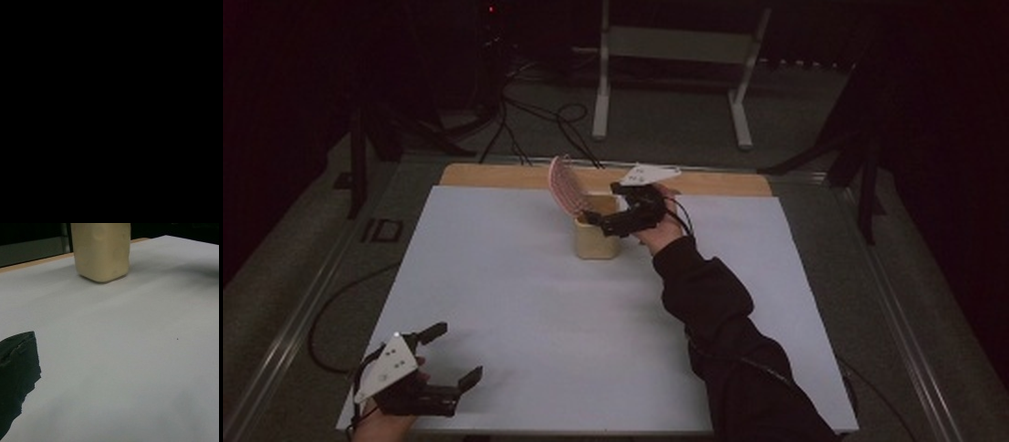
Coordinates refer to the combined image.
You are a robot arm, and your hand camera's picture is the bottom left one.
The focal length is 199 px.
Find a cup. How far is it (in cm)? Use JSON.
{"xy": [102, 250], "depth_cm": 32.4}
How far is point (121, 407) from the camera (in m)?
0.16
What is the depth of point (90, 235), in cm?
31.3
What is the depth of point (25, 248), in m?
1.65
